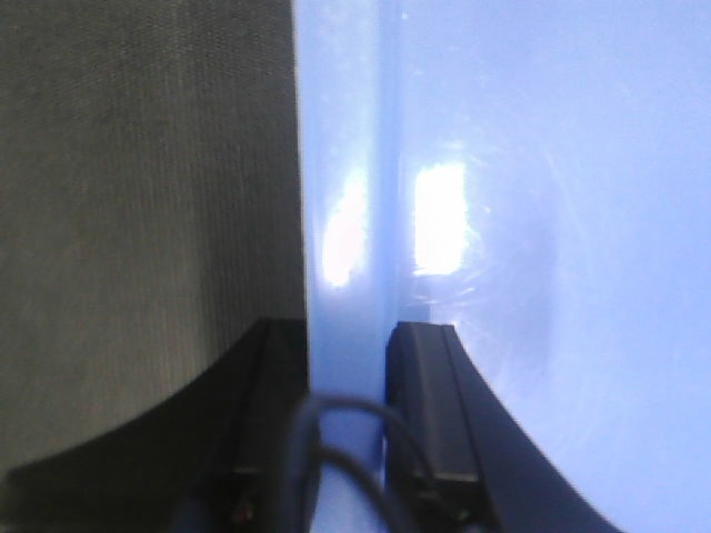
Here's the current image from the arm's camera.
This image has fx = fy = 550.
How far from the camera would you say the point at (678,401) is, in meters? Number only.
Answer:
0.162
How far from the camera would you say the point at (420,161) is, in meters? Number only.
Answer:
0.159
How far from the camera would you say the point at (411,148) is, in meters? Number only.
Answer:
0.158
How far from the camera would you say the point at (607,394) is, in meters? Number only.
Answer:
0.165
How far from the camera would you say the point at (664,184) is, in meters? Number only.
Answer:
0.155
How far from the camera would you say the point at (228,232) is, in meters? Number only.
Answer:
0.221
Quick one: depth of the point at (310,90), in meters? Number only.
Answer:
0.096
